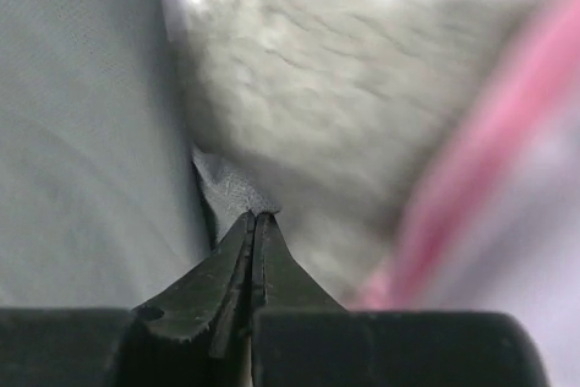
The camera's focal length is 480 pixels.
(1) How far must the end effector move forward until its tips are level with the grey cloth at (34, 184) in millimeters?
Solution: 30 mm
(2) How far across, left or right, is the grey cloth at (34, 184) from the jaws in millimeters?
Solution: Left: 87 mm
